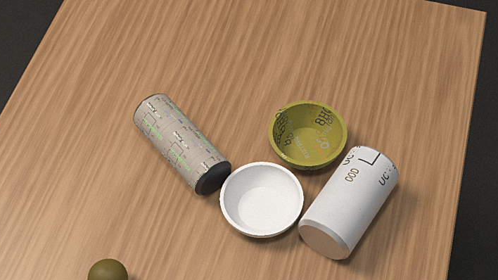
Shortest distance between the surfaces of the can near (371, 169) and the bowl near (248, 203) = 7mm
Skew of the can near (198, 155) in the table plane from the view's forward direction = 36 degrees
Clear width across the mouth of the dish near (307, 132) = 84mm
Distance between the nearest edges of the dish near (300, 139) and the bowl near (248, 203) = 6mm
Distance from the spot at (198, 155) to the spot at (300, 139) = 139mm
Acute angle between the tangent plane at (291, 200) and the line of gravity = 44 degrees
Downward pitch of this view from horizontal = 57 degrees
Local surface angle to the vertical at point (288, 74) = 90 degrees
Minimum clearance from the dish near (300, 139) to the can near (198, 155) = 52mm
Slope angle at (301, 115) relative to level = 66 degrees
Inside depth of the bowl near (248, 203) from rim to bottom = 26mm
